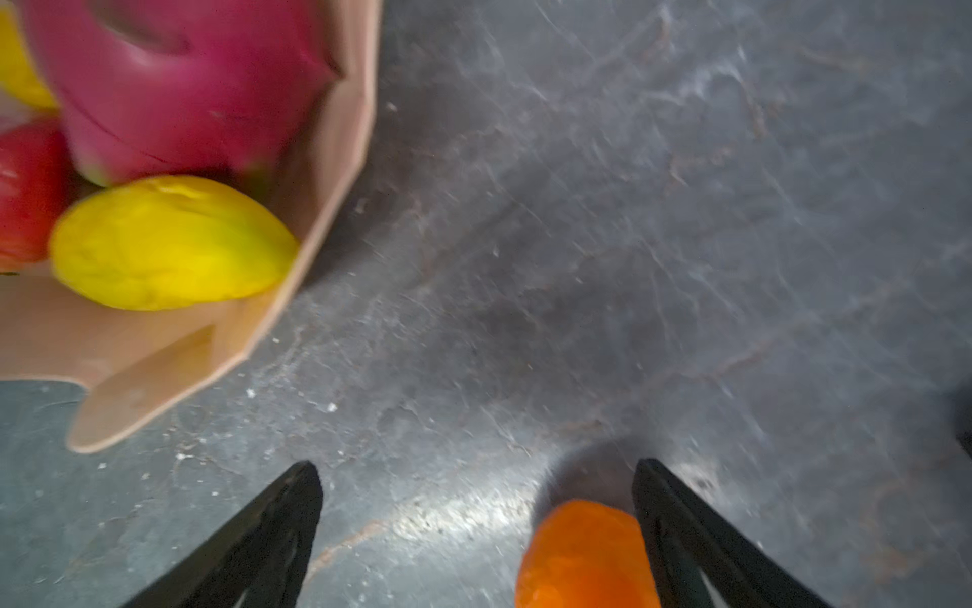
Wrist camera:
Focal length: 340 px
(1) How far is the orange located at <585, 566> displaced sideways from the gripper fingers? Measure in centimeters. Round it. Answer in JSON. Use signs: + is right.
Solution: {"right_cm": 3}
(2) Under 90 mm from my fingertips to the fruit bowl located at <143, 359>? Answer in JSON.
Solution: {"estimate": false}
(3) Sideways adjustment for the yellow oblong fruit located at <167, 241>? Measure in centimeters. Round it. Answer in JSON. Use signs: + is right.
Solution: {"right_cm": -10}
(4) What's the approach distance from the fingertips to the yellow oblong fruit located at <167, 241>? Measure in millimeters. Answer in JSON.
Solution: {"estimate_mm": 48}
